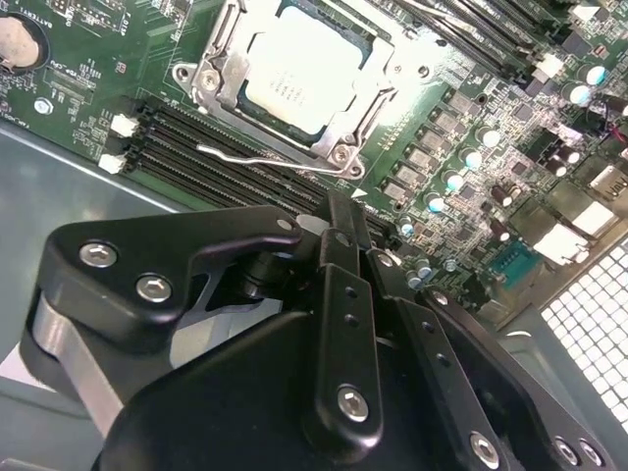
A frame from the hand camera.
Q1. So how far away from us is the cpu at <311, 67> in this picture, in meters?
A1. 0.170

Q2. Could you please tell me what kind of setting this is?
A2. Inside an open computer case

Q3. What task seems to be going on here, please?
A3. Computer hardware assembly or servicing

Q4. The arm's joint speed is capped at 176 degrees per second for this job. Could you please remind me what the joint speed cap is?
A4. The joint speed is capped at 176 degrees per second.

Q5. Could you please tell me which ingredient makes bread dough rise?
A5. Yeast

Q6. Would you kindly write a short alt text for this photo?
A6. A black robotic hand reaches over a green circuit board with a processor and memory slots.

